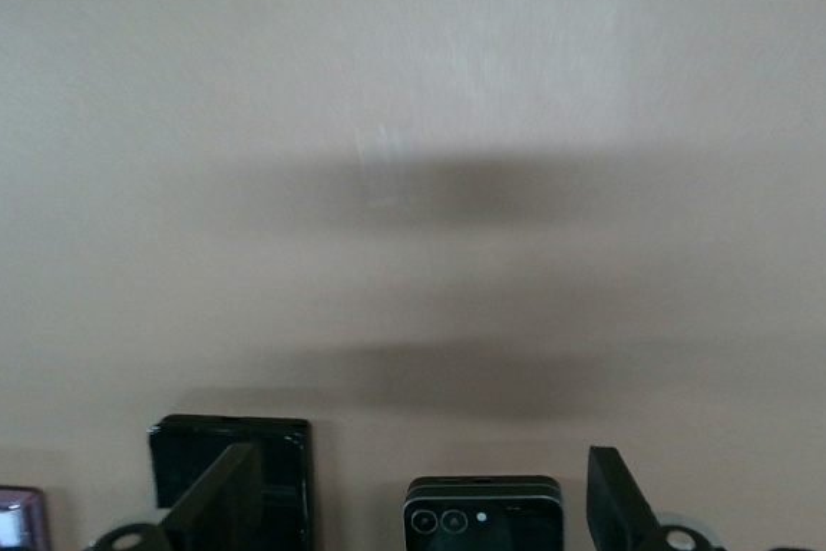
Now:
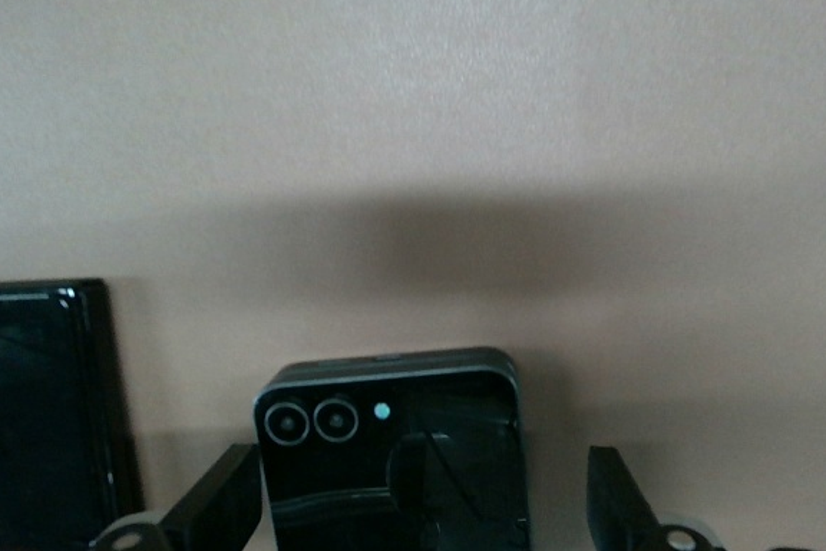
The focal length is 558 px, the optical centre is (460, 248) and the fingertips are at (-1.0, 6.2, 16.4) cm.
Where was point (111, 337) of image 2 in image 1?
[309, 455]
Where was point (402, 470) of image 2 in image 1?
out of view
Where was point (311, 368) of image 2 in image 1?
[434, 481]
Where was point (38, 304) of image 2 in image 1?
[276, 440]
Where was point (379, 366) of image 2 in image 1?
[479, 487]
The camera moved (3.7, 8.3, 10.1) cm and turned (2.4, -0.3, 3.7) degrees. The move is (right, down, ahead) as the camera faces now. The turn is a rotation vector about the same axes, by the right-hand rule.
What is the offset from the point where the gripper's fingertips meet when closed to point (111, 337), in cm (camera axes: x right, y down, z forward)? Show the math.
Match in image 1: (309, 455)
Lens distortion: small
With the camera's turn undone = (309, 455) rotated by (-2.4, 0.3, -3.7) degrees = (324, 491)
Disparity in x = 324 - 111 = 213 px
Pixels from centre = 324 - 460 = -136 px
Depth = (focal length * move right - pixels from centre * move ahead) / disparity = (558 * 3.7 - (-136) * 10.1) / 213 = (2064.6 - (-1373.6)) / 213 = 3438.2 / 213 = 16.1 cm
Right of the camera = (x - centre x) * depth / focal length = (111 - 460) * 16.1 / 558 = -10.1 cm
Down from the camera = (y - centre y) * depth / focal length = (337 - 248) * 16.1 / 558 = 2.6 cm
Offset = (right, down, depth) - fingertips = (-10.1, 2.6, 16.1) - (-1.0, 6.2, 16.4) = (-9.1, -3.6, -0.3) cm
Between the fingers? no
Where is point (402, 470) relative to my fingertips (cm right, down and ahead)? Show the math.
Match in image 1: out of view, so can't triangulate
Estimated depth ≈ 14.2 cm
Right of the camera = (x - centre x) * depth / focal length = (402 - 460) * 14.2 / 558 = -1.5 cm
Down from the camera = (y - centre y) * depth / focal length = (470 - 248) * 14.2 / 558 = 5.6 cm
Offset = (right, down, depth) - fingertips = (-1.5, 5.6, 14.2) - (-1.0, 6.2, 16.4) = (-0.5, -0.6, -2.2) cm
Between the fingers? yes
